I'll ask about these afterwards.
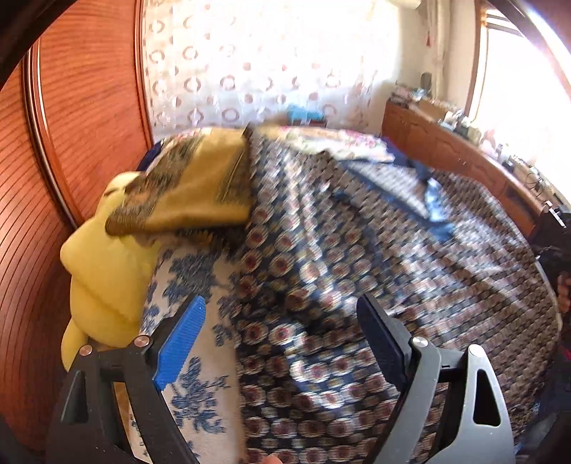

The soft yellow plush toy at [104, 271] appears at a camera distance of 10 inches.
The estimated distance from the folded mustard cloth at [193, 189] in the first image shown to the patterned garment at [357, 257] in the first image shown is 7 inches.
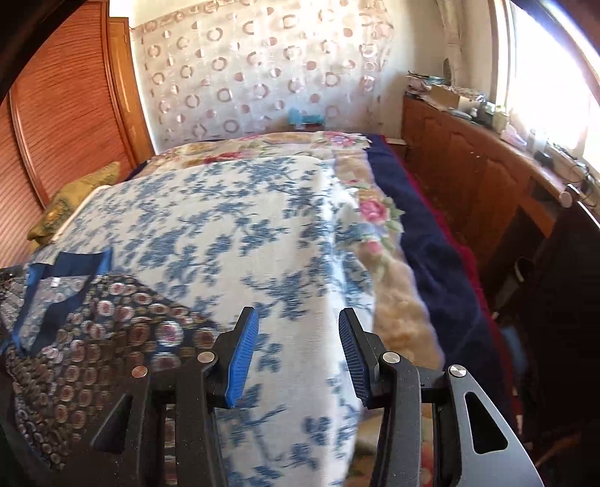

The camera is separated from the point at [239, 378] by 3 inches.
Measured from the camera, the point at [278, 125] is 77 inches away.
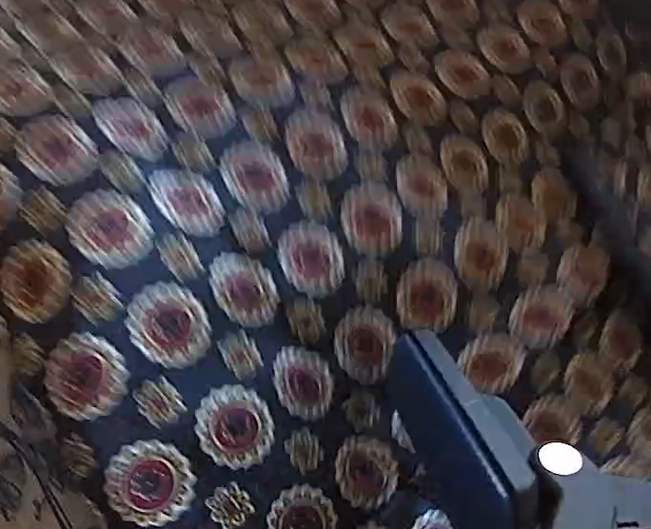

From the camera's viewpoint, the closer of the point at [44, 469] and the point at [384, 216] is the point at [44, 469].
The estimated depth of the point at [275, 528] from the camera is 4 inches.
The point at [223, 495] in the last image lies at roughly 4 inches from the camera.
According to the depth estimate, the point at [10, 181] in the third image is 5 inches from the camera.
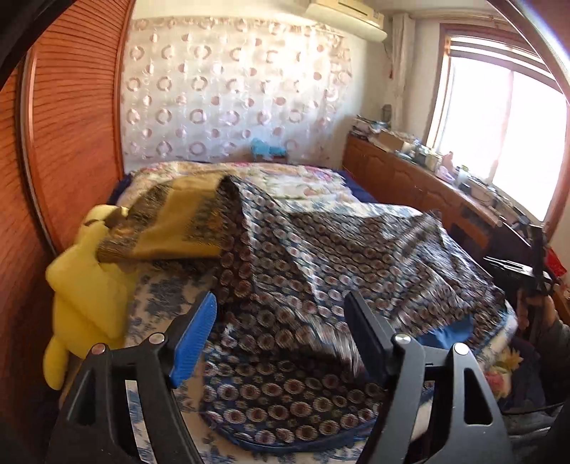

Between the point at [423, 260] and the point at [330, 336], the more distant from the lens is the point at [423, 260].
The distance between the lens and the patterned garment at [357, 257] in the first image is 8 inches.
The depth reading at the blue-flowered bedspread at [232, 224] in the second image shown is 10 inches.
